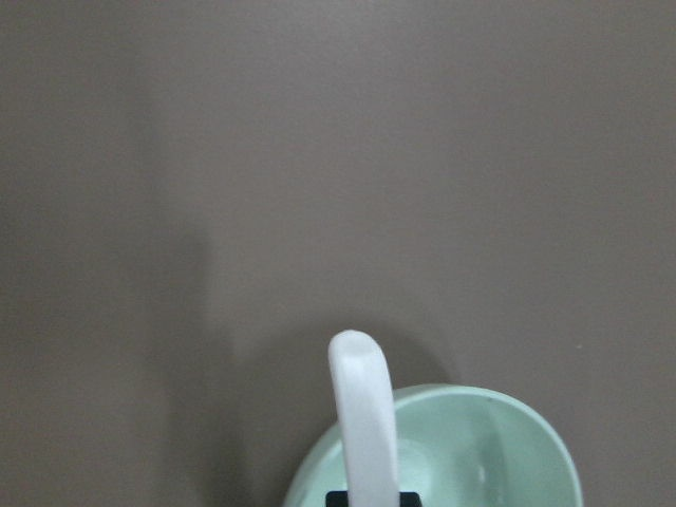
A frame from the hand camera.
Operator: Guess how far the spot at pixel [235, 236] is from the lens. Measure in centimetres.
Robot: approx. 22.2 centimetres
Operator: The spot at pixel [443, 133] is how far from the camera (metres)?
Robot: approx. 0.252 metres
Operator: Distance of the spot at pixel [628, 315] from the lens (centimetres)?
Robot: approx. 29.1 centimetres
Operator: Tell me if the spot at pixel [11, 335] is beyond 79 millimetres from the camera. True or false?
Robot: true
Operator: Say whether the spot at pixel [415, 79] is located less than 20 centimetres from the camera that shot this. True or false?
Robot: false
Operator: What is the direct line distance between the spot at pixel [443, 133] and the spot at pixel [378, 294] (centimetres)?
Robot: approx. 8.9 centimetres
